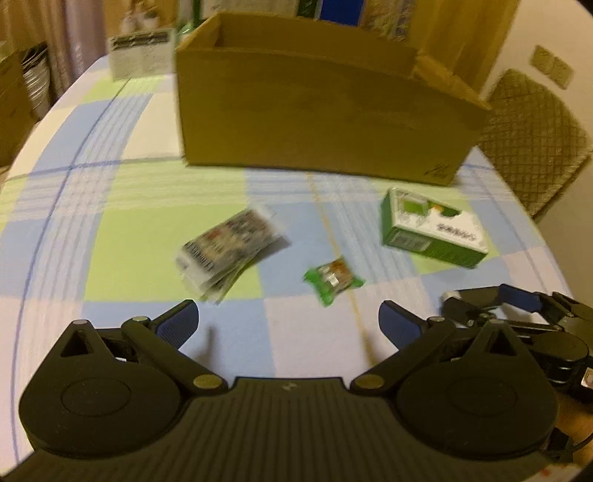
(1) Which direction, left or right from the camera's perspective, does the snack packet near <230, 252> travel if someone pushes it directly away from the green-wrapped candy near <331, 279>?
Solution: left
(2) Moving the center of a region of interest from the snack packet near <230, 252> over to the green-wrapped candy near <331, 279>, is the horizontal move to the right or left?
Solution: right
